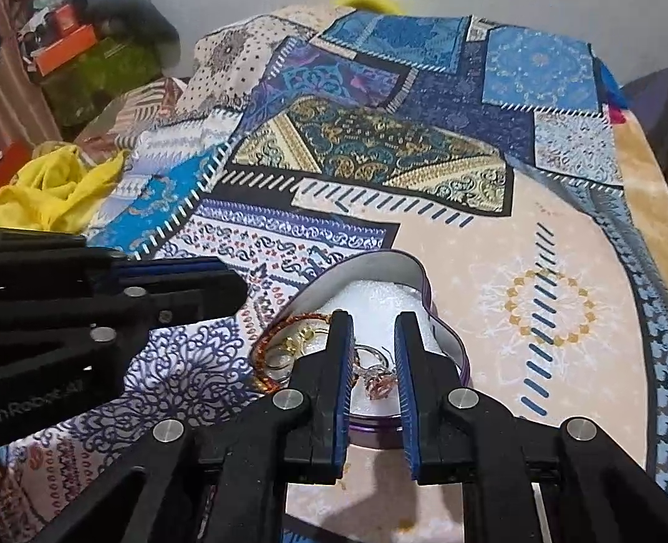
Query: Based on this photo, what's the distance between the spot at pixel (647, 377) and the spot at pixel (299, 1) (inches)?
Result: 60.3 in
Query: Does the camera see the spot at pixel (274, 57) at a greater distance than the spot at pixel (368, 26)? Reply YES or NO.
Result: NO
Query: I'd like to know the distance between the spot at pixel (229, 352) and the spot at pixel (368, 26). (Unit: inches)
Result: 26.8 in
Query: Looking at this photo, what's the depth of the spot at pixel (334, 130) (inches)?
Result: 12.7 in
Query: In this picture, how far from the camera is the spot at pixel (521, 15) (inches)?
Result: 39.0 in
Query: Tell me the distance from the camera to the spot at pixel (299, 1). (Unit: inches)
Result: 47.1 in
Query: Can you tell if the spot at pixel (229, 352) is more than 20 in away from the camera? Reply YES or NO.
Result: NO
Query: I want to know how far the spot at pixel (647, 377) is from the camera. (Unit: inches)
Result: 5.7 in
